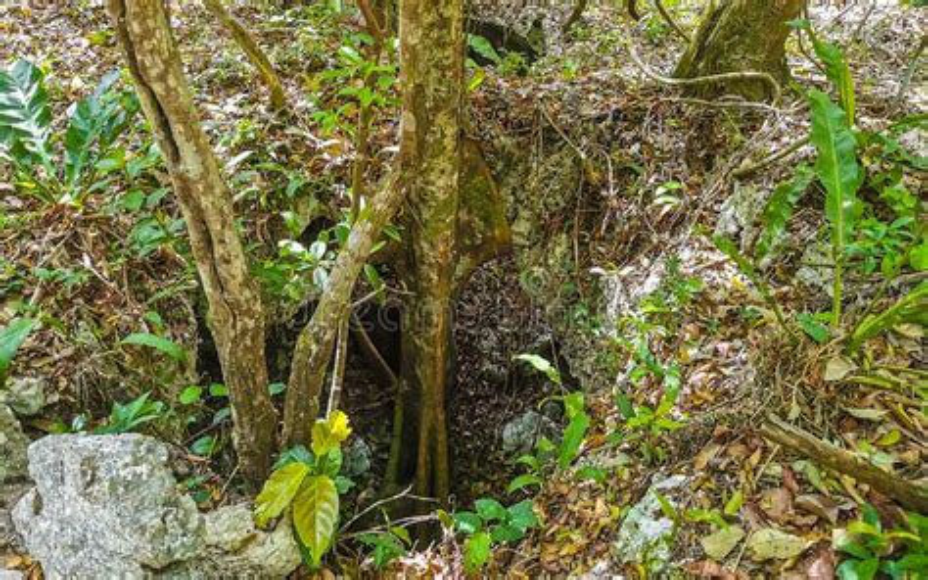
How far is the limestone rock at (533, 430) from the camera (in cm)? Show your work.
Edges: (503, 451), (558, 424)
Actual size ≈ 33.7 cm
Size in pixels = √((558 − 503)² + (451 − 424)²) = 61 px
Focal length ≈ 670 px
Depth = focal length × actual size / size in pixels = 670 × 33.7 / 61 = 370.1 cm
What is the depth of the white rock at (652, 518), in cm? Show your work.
Edges: (679, 474), (654, 571)
Actual size ≈ 29.4 cm
Size in pixels = √((679 − 654)² + (571 − 474)²) = 100 px
Depth = focal length × actual size / size in pixels = 670 × 29.4 / 100 = 197.0 cm
